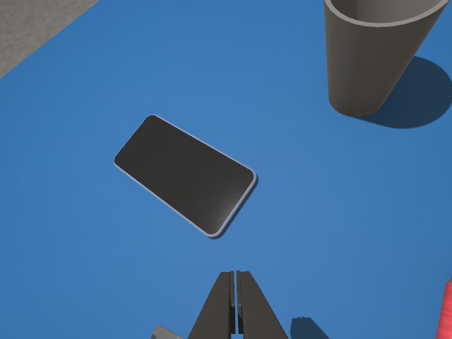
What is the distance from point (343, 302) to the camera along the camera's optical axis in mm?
203

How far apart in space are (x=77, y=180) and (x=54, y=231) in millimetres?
60

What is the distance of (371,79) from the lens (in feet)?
0.657

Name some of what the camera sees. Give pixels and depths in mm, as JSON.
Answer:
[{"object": "cup", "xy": [372, 48], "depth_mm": 171}, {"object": "phone", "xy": [186, 174], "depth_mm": 270}]

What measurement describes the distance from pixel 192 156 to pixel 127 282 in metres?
0.135

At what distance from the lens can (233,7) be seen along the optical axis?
1.171 ft

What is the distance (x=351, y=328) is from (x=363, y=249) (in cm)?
5.7

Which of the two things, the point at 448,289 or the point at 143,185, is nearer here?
the point at 448,289

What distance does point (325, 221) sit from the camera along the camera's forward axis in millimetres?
227

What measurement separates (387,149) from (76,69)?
415 mm

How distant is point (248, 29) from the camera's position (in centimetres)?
33.6

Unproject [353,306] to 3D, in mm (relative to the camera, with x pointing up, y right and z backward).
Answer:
(-101, 94, -200)

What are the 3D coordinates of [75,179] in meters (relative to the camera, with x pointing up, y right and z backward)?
(-0.012, -0.176, -0.317)

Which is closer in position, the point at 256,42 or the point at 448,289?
the point at 448,289

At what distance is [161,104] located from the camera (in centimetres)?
32.6

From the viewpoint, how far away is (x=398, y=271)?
0.659 feet

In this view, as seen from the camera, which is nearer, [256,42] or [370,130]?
[370,130]

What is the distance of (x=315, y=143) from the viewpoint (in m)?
0.256
